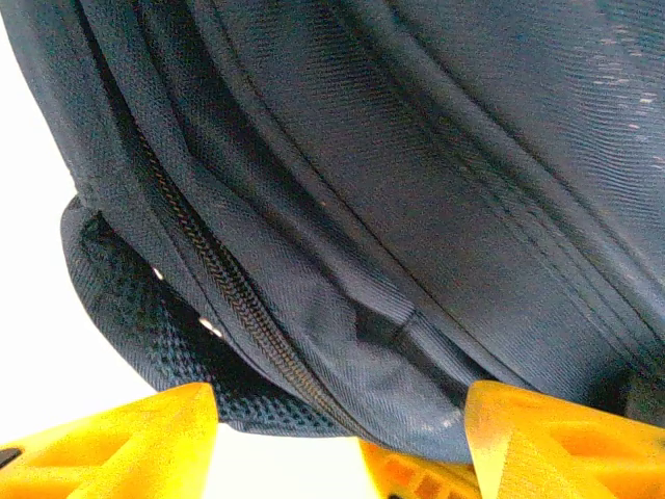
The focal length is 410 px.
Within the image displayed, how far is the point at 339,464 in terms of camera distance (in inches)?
9.19

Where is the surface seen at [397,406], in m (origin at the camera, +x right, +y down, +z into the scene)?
(0.018, 0.045, 0.114)

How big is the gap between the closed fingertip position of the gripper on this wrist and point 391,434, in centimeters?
3.5

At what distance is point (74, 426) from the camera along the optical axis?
0.070 m

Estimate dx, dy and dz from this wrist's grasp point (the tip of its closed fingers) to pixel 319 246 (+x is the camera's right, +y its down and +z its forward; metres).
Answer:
(-0.005, -0.035, 0.004)

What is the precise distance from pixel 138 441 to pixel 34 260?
104 millimetres

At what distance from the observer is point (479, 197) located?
0.288 ft

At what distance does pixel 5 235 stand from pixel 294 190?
0.105m

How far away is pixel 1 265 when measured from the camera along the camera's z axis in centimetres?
13.5

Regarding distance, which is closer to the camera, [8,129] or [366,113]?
[366,113]

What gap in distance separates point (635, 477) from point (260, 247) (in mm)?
78

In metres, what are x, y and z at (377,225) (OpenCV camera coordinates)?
(0.010, -0.005, 0.091)

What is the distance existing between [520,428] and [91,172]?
3.90 inches

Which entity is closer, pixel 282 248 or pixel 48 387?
pixel 282 248

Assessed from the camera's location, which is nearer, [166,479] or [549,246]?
[166,479]

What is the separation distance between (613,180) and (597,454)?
5.2 cm

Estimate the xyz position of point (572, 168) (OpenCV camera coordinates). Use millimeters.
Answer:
(47, -15, 80)

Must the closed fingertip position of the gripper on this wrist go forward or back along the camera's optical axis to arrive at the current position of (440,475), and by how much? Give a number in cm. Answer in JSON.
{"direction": "forward", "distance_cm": 5.6}

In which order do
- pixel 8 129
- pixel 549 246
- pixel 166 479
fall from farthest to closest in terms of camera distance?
pixel 8 129, pixel 549 246, pixel 166 479

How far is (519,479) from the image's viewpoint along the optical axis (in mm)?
68

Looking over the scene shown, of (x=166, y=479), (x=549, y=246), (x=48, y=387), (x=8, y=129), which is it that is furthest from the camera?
(x=48, y=387)

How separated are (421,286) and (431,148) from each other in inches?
1.26

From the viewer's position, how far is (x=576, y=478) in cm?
5.4

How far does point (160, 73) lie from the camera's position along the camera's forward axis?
0.273 feet

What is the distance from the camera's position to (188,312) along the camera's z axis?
0.372 feet

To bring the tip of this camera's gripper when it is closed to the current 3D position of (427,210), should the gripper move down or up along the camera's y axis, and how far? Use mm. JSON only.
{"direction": "up", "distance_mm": 43}

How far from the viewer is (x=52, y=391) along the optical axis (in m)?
0.160
